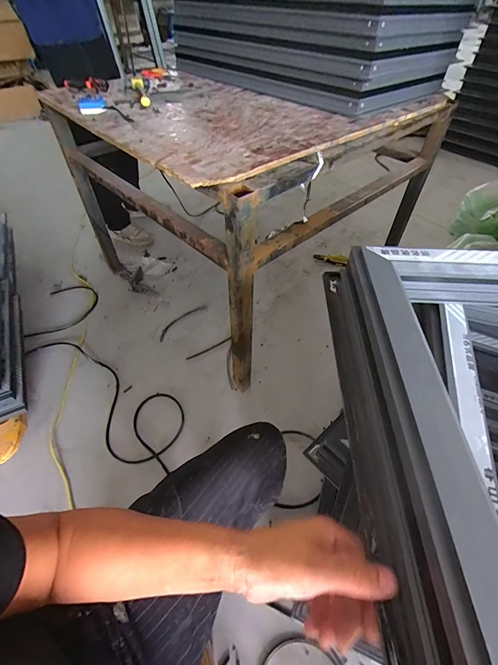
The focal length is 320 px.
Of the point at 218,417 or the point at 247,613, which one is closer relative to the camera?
the point at 247,613

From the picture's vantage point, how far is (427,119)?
951 millimetres

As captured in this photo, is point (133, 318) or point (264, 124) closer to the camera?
point (264, 124)

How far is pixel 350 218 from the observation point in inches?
67.92

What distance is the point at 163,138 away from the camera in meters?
0.746

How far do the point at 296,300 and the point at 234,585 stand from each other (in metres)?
1.284

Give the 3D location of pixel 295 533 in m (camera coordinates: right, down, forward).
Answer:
(0.039, 0.168, 0.263)

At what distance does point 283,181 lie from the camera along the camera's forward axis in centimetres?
66.3

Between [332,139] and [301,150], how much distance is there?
0.104 metres

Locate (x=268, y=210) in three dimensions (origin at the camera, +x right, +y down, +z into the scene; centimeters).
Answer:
(12.7, -77.9, 203.0)

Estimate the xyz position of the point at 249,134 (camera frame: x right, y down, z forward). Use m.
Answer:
(0.002, -0.480, 0.770)

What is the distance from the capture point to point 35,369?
1.142 meters

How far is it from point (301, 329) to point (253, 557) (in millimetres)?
1161

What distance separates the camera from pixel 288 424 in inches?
42.78

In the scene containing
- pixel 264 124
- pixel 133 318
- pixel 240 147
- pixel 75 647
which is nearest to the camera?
pixel 75 647

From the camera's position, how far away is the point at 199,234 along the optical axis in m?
0.818

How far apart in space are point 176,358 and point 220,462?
75.4 centimetres

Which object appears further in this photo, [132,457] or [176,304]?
[176,304]

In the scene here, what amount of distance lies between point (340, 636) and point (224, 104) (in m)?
1.150

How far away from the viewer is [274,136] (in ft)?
2.479

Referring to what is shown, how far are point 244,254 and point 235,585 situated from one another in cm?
59.5

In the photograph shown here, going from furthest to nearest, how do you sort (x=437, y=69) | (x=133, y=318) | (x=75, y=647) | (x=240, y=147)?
(x=133, y=318)
(x=437, y=69)
(x=240, y=147)
(x=75, y=647)

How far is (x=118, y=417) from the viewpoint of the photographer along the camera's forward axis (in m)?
1.062
